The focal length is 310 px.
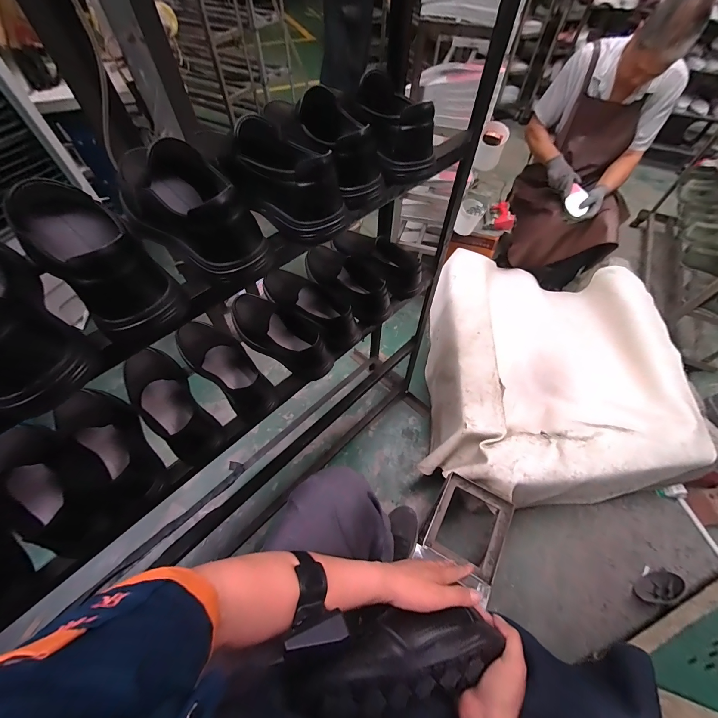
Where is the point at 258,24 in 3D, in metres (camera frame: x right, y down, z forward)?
(-0.602, -1.995, 1.863)

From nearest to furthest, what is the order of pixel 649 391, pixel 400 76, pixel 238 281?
pixel 238 281 < pixel 400 76 < pixel 649 391

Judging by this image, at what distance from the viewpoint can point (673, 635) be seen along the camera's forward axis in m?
0.805

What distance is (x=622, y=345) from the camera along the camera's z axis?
3.861 feet

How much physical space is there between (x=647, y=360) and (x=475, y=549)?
890mm

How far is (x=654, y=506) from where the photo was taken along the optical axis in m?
1.171

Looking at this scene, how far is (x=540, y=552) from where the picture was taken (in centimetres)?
108.1

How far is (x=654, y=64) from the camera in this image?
1.101 metres

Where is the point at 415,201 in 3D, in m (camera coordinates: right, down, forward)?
(0.232, -0.647, 1.283)

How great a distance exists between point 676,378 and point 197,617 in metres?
1.439

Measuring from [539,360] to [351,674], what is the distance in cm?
115.9

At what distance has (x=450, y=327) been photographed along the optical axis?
1.165m

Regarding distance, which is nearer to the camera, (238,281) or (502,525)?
(238,281)

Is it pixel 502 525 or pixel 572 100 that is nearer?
pixel 502 525

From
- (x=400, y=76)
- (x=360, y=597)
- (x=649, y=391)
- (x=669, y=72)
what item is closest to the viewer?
(x=360, y=597)

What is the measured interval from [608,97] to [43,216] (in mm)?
1898

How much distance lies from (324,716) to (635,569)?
4.138 ft

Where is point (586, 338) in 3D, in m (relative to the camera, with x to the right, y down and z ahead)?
(0.902, -0.079, 1.236)

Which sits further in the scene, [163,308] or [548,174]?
[548,174]

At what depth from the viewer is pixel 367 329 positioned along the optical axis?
0.705 meters

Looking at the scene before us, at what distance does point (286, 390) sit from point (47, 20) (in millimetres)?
945

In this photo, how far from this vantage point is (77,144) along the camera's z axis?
162.9cm

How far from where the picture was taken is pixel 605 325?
49.46 inches
